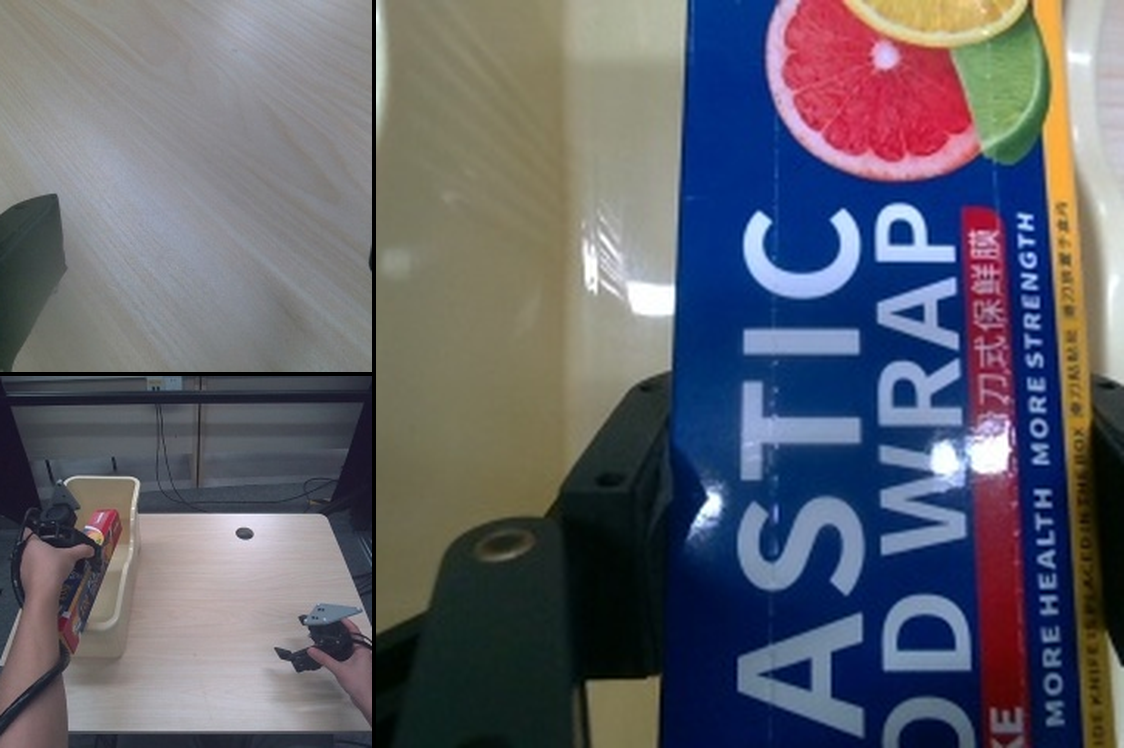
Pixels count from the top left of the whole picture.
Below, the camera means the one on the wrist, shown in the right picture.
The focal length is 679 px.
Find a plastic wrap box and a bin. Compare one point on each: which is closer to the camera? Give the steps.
Plastic wrap box: pixel (863, 387), depth ≈ 8.6 cm
Bin: pixel (458, 281), depth ≈ 17.6 cm
Depths: 8.6 < 17.6
Answer: plastic wrap box
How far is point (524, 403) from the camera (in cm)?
22.6
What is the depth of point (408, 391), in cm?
14.9
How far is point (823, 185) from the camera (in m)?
0.09
